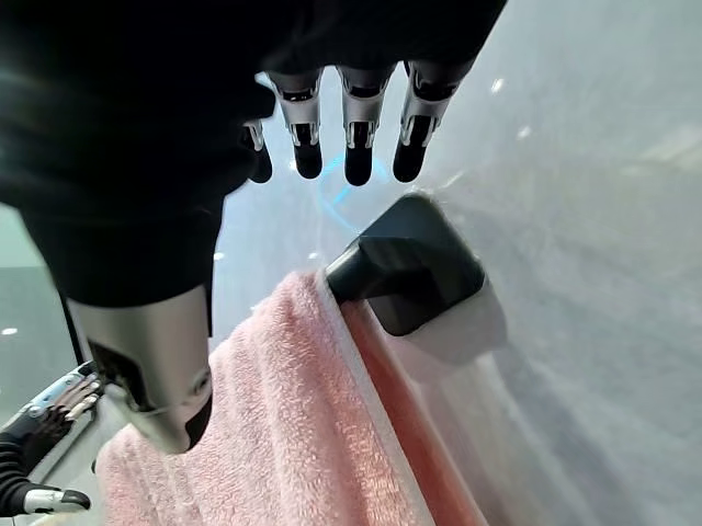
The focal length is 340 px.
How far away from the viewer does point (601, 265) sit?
0.190 metres

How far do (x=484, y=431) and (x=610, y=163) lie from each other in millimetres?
172

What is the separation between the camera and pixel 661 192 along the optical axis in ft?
0.586

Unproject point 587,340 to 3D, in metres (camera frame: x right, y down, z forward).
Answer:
(0.139, 0.033, 0.190)

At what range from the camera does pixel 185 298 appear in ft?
0.220

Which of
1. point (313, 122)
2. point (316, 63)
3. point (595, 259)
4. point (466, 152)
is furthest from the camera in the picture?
point (466, 152)

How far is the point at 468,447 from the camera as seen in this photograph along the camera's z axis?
220mm

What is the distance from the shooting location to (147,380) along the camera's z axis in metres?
0.071

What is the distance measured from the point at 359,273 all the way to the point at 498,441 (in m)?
0.133

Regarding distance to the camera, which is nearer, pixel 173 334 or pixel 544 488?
pixel 173 334

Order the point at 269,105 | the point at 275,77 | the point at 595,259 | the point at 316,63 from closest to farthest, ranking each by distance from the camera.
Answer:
the point at 269,105 < the point at 316,63 < the point at 275,77 < the point at 595,259

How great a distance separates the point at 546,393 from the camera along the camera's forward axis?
19.8 cm

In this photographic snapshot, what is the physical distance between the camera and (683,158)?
17.4 centimetres

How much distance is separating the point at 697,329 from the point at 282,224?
0.305 meters

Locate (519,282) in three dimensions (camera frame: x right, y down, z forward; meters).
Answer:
(0.115, 0.002, 0.215)

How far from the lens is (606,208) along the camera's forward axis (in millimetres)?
193

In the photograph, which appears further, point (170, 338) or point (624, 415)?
point (624, 415)

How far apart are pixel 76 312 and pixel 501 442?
228 millimetres

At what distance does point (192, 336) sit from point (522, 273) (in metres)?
0.203

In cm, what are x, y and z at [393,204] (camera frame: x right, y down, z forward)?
(4.5, -5.6, 25.9)

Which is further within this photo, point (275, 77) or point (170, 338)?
point (275, 77)

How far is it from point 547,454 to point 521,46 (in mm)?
256

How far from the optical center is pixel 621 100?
7.62 inches
